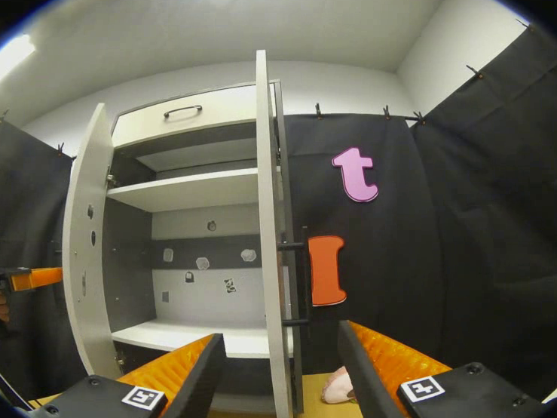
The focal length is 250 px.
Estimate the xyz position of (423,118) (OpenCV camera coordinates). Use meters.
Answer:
(0.788, -0.589, 1.070)

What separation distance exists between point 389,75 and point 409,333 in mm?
2771

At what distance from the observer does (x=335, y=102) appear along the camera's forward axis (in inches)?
76.21

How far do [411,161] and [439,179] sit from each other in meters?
0.171

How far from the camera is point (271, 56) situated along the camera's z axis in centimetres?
207.9

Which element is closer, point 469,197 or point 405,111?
point 469,197

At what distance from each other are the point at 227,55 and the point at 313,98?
3.535ft

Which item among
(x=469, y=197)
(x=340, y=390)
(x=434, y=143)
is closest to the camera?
(x=340, y=390)

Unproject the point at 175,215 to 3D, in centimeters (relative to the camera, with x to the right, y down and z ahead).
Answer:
(-39.0, 2.2, 86.1)

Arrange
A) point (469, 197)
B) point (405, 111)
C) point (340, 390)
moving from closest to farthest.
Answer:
point (340, 390), point (469, 197), point (405, 111)

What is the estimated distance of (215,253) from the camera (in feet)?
2.674

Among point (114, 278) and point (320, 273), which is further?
point (320, 273)

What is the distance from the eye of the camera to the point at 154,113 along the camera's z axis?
635 mm

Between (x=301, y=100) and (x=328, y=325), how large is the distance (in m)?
1.954

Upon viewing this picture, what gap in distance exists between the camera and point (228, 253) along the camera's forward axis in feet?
2.664

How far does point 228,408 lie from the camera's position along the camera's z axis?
17.74 inches

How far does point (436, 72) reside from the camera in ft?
4.959

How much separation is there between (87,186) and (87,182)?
1.3 centimetres

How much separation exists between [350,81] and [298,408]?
2.720 metres

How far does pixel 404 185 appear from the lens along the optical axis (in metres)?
0.998

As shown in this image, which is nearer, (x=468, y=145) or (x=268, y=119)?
(x=268, y=119)

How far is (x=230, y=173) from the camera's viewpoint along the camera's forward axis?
54.2cm

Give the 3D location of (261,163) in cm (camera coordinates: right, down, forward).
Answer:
(-1.8, -5.8, 26.6)
